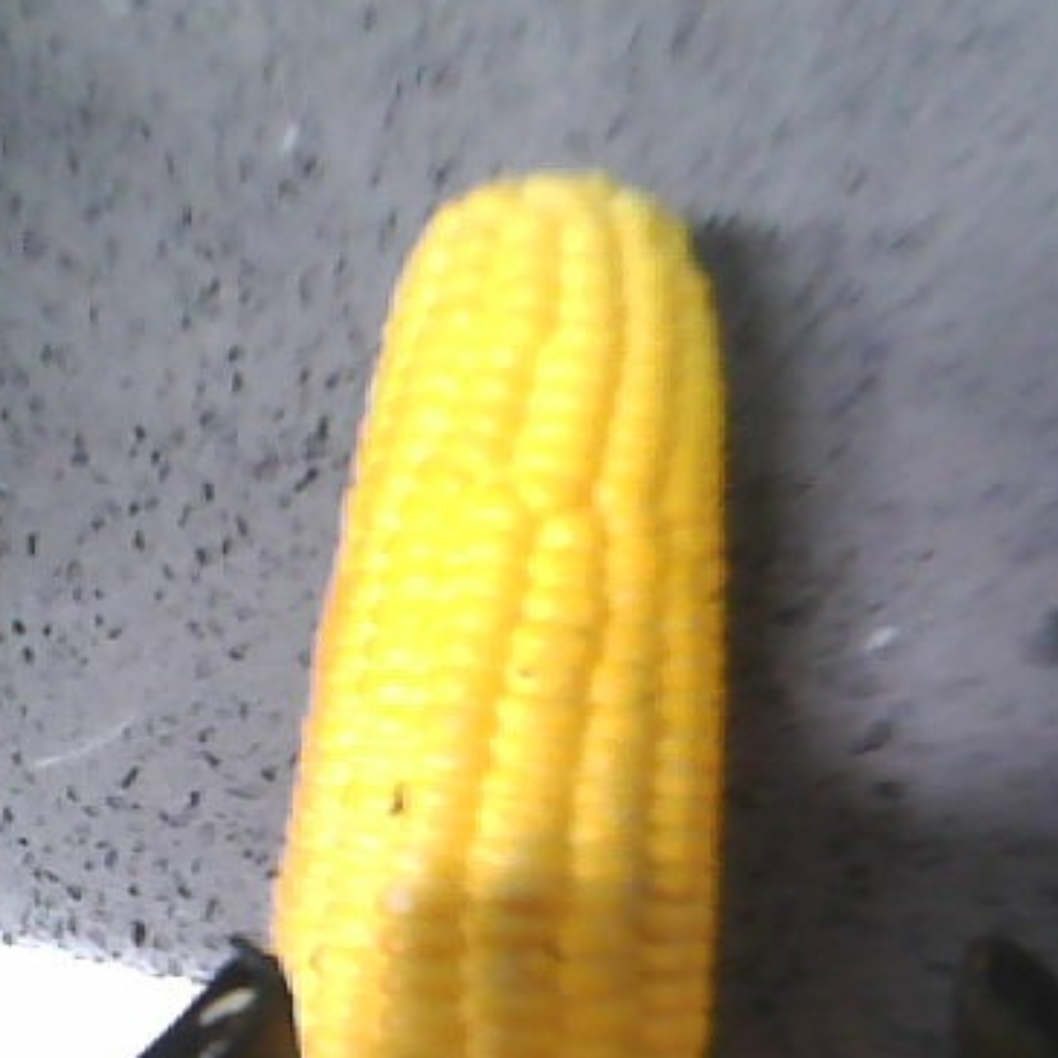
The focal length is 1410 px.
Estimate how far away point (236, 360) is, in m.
0.203
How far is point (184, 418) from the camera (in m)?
0.202
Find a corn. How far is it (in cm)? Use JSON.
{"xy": [497, 897], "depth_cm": 13.9}
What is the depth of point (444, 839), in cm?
14.0
